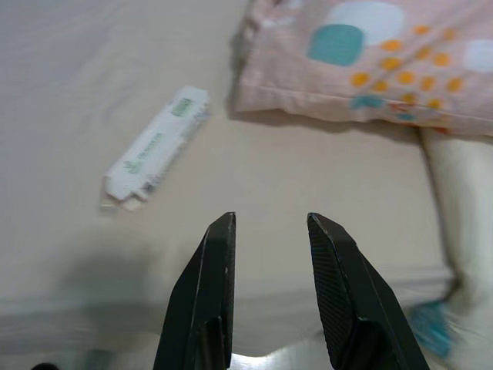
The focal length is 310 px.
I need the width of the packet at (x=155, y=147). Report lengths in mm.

It's about 46 millimetres across.

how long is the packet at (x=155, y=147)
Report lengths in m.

Approximately 0.17 metres.

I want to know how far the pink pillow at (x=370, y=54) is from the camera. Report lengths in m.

It's about 0.31 metres away.

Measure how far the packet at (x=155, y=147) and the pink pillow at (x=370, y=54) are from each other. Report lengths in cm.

Roughly 24 centimetres in a straight line.

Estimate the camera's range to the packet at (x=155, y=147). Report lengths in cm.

33 centimetres or so.

